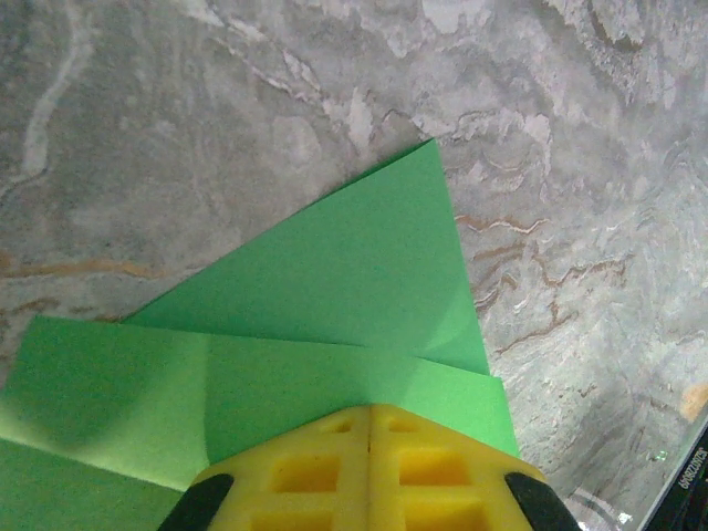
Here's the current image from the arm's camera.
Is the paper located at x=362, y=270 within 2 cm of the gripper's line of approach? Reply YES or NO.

NO

